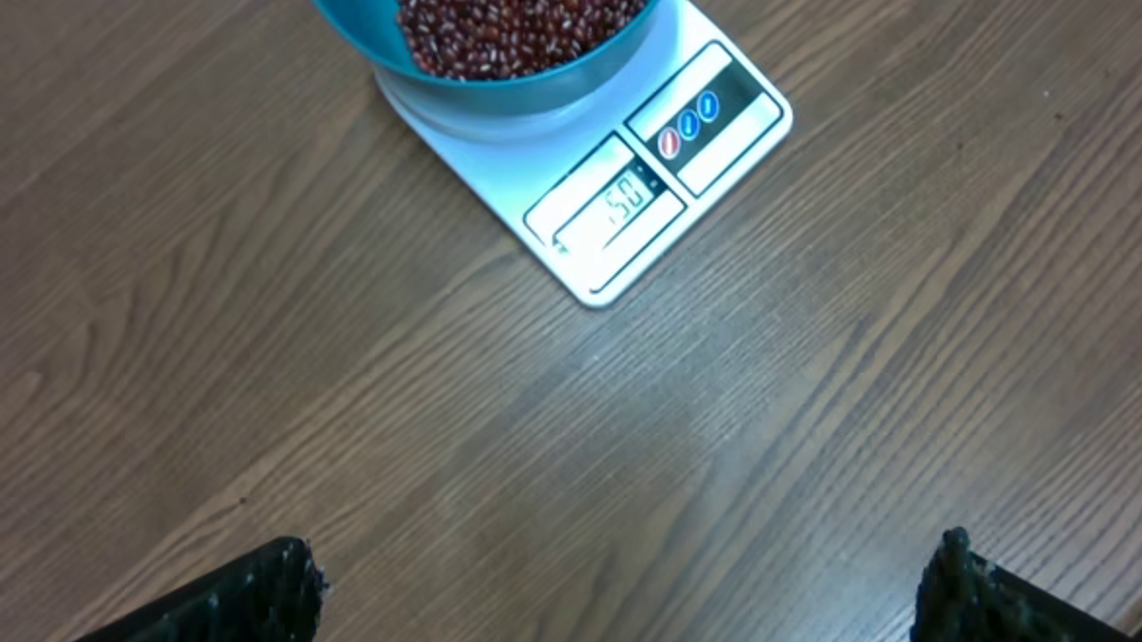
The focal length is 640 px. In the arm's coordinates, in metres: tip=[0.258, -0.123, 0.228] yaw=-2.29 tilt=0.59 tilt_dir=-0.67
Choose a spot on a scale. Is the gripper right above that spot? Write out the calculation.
Scale: at (600, 172)
Where the gripper would land: (639, 478)
Offset right in the picture ≈ -0.020 m
Offset up in the picture ≈ 0.157 m
Picture right, in the arm's axes = (cos(yaw), sin(yaw)) = (cos(-2.29), sin(-2.29)) = (-0.659, -0.752)
Picture up, in the arm's axes = (-sin(yaw), cos(yaw)) = (0.752, -0.659)
Move = offset right × picture right + offset up × picture up = -0.020 × (-0.659, -0.752) + 0.157 × (0.752, -0.659) = (0.131, -0.088) m
Target = tip + move = (0.258, -0.123) + (0.131, -0.088) = (0.389, -0.211) m
Length of the move = √(0.131² + (-0.088)²) = 0.158 m
Lined up (within 0.02 m)? 0.158 ≥ 0.02, so no
